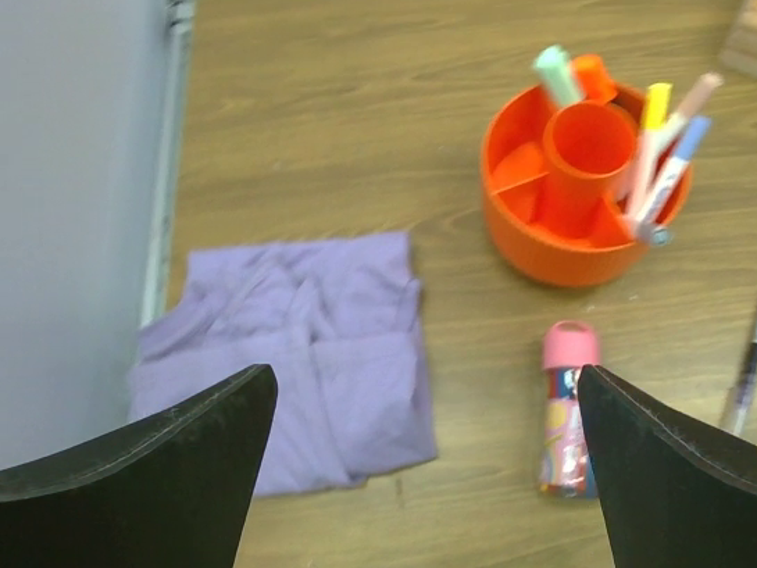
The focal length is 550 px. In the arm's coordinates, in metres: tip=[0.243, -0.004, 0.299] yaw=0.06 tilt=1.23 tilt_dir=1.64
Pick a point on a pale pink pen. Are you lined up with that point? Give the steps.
Pale pink pen: pixel (709, 82)
Where the gripper would land, going straight down: (451, 464)
Error right in the picture: about 0.173 m
Error up in the picture: about 0.227 m
Picture right, in the arm's axes = (cos(yaw), sin(yaw)) = (cos(0.06), sin(0.06)) = (0.998, 0.060)
Picture up, in the arm's axes = (-sin(yaw), cos(yaw)) = (-0.060, 0.998)
Move = error right * picture right + error up * picture up = 0.173 * (0.998, 0.060) + 0.227 * (-0.060, 0.998) = (0.159, 0.237) m
Target = tip + move = (0.243, -0.004) + (0.159, 0.237) = (0.402, 0.233) m
Length of the move = sqrt(0.159^2 + 0.237^2) = 0.285 m
Lined up (within 0.02 m)? 0.285 >= 0.02, so no
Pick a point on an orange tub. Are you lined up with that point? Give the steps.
Orange tub: pixel (553, 221)
Where the gripper would land, going straight down: (451, 464)
Error right in the picture: about 0.083 m
Error up in the picture: about 0.179 m
Picture right, in the arm's axes = (cos(yaw), sin(yaw)) = (cos(0.06), sin(0.06)) = (0.998, 0.060)
Picture up, in the arm's axes = (-sin(yaw), cos(yaw)) = (-0.060, 0.998)
Move = error right * picture right + error up * picture up = 0.083 * (0.998, 0.060) + 0.179 * (-0.060, 0.998) = (0.072, 0.184) m
Target = tip + move = (0.243, -0.004) + (0.072, 0.184) = (0.315, 0.180) m
Length of the move = sqrt(0.072^2 + 0.184^2) = 0.198 m
Lined up (within 0.02 m)? 0.198 >= 0.02, so no
